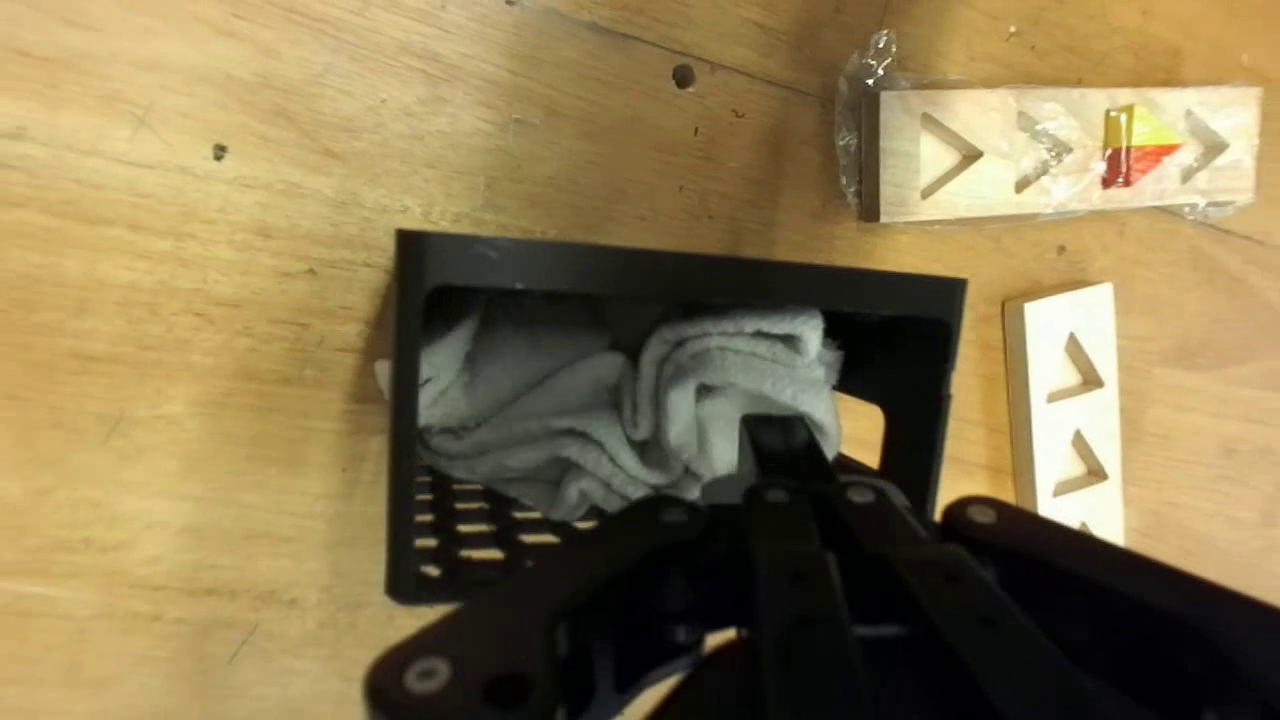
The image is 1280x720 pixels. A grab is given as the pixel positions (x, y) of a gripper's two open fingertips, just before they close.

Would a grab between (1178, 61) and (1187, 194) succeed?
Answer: No

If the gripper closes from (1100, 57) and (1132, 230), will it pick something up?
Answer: Yes

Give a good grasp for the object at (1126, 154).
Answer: [[1123, 69], [1130, 216]]

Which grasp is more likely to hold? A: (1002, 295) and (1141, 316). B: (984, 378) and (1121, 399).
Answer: B

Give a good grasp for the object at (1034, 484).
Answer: [[983, 435], [1128, 400]]

